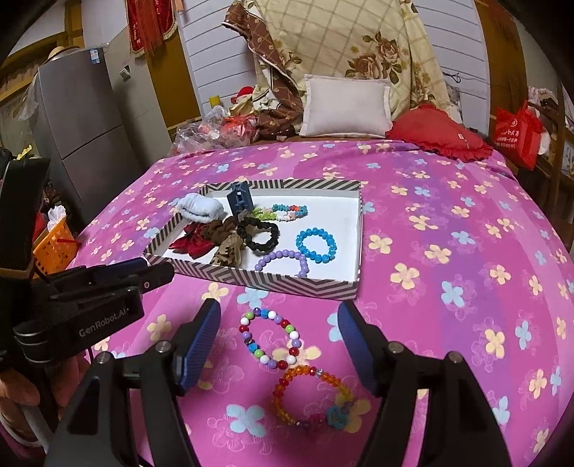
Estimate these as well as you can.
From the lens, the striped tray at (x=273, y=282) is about 24.6 centimeters away.
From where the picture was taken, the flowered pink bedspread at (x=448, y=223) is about 28.8 centimeters away.
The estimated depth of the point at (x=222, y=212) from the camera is 40.4 centimeters.
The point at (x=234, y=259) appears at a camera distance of 29.5 centimeters.
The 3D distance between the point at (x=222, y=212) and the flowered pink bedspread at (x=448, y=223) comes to 41.3 centimeters.
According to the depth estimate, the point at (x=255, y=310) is 24.0 centimeters from the camera.
